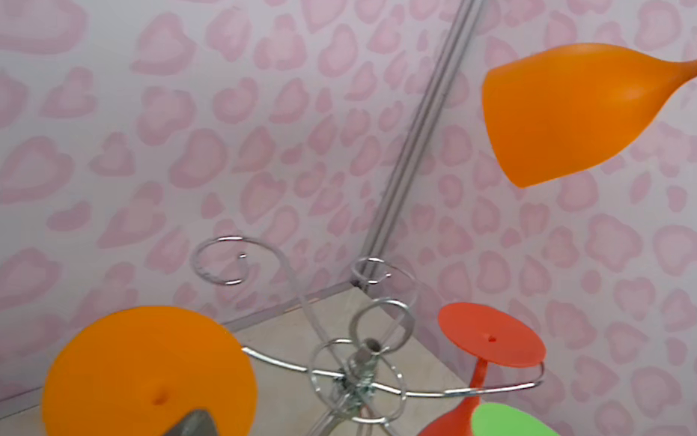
Measured from the camera, pixel (x=167, y=373) is 234 millimeters away.
The camera's distance to pixel (x=484, y=49) comes out to 833 millimeters.
Pixel (x=683, y=267) is at a depth of 670 millimeters.
From the viewpoint of this photo, pixel (x=104, y=144) is 558 millimeters away.
In camera coordinates, pixel (x=28, y=341) has a depth of 623 millimeters.
A string stretched from pixel (x=104, y=144) to pixel (x=28, y=341) would measure 215 millimeters.
Looking through the camera, pixel (x=180, y=328) is about 250 millimeters away.
The estimated distance from pixel (x=683, y=267) to pixel (x=484, y=49) is 463 millimeters.
